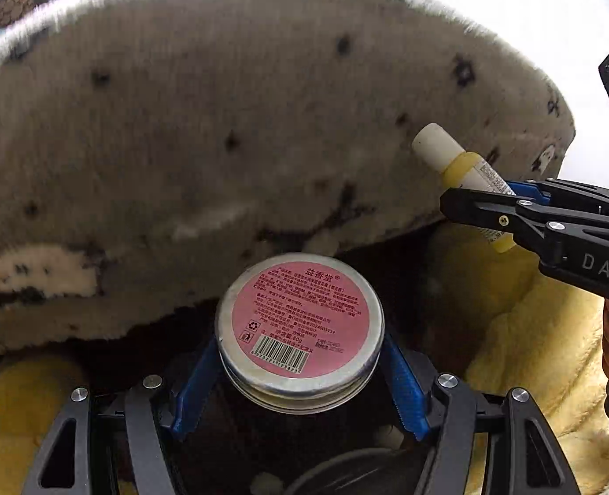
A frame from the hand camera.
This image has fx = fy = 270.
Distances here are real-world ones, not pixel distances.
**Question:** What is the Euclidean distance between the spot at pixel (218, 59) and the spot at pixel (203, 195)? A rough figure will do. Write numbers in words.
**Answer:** Six centimetres

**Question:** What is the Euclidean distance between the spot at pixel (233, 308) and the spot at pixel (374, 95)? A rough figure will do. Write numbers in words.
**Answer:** Twelve centimetres

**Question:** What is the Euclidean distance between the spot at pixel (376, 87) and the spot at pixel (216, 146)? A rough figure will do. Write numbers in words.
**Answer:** Eight centimetres

